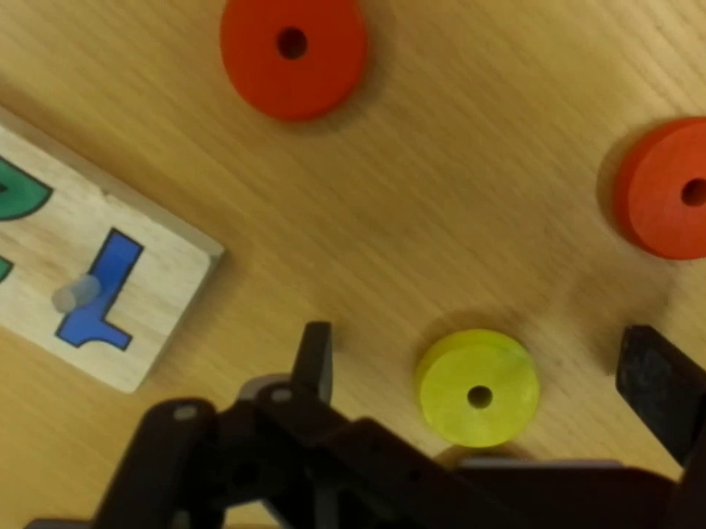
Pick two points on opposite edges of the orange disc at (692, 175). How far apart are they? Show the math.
True span ≈ 3.7 cm
Opposite edges: (692, 117), (692, 258)
Span in the image = 258 - 117 = 141 px
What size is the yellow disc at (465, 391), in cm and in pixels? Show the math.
True span ≈ 3.5 cm
Opposite edges: (419, 403), (536, 374)
Span in the image = √((536 - 419)² + (403 - 374)²) = 121 px
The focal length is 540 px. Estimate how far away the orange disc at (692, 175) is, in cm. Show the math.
Distance from the camera = focal length · true span / span in the image = 540 · 3.7 / 141 = 14.2 cm
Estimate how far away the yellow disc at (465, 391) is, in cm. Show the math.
Distance from the camera = focal length · true span / span in the image = 540 · 3.5 / 121 = 15.6 cm
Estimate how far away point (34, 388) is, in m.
0.18
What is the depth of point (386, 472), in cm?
8.5
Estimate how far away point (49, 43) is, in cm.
14.4
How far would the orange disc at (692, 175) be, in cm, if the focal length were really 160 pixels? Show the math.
Distance from the camera = focal length · true span / span in the image = 160 · 3.7 / 141 = 4.2 cm
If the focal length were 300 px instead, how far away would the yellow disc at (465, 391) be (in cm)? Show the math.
Distance from the camera = focal length · true span / span in the image = 300 · 3.5 / 121 = 8.7 cm
